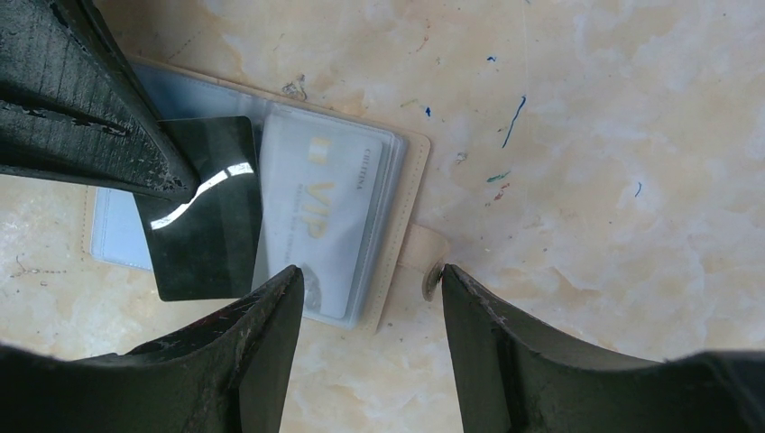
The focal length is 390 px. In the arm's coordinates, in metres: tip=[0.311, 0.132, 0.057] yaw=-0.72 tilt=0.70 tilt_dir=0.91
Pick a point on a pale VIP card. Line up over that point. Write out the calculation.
Pale VIP card: pixel (319, 160)
Where the gripper would land: (376, 252)
Error right in the picture ~ -0.025 m
Error up in the picture ~ 0.042 m
Picture right, in the arm's axes = (cos(yaw), sin(yaw)) = (cos(-0.72), sin(-0.72)) = (0.752, -0.659)
Picture up, in the arm's axes = (-sin(yaw), cos(yaw)) = (0.659, 0.752)
Move = error right * picture right + error up * picture up = -0.025 * (0.752, -0.659) + 0.042 * (0.659, 0.752) = (0.009, 0.048) m
Target = tip + move = (0.311, 0.132) + (0.009, 0.048) = (0.320, 0.180) m
Distance to move = sqrt(0.009**2 + 0.048**2) = 0.049 m
Lined up before moving (within 0.02 m)? 0.049 >= 0.02, so no
